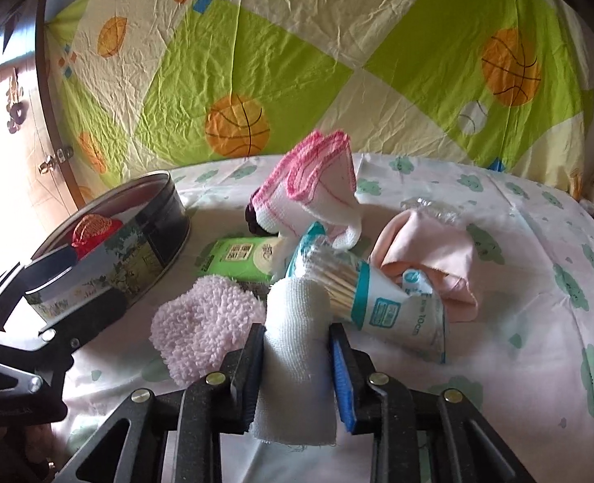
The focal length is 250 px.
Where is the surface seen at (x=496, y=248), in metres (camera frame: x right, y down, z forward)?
(0.202, 0.001, 0.197)

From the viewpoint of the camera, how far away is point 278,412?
0.080m

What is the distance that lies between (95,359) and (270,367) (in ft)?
0.594

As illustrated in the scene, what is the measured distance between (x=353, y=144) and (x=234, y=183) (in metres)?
0.235

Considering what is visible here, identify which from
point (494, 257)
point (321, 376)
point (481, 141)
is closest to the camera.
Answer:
point (321, 376)

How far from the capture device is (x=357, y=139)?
447mm

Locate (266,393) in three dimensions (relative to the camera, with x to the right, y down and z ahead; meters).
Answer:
(-0.012, 0.060, 0.087)

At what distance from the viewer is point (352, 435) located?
0.098m

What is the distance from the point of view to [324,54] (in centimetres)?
34.0

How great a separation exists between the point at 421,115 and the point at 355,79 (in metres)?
0.132

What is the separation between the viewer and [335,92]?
0.389 meters

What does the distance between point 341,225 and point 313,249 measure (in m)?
0.051

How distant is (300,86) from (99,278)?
41.6cm

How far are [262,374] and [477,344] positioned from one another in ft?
0.452

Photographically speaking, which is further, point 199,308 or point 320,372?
point 199,308

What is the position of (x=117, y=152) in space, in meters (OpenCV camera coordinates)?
(-0.523, -0.276, 0.573)

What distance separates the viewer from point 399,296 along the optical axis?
12.1 cm

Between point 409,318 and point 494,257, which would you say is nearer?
point 409,318

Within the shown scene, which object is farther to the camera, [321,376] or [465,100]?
[465,100]

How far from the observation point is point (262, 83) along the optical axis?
39.5cm

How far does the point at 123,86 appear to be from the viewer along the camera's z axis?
1.424ft

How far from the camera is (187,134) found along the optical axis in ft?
1.642

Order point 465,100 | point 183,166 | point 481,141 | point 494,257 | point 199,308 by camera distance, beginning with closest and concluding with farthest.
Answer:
point 199,308
point 494,257
point 465,100
point 481,141
point 183,166
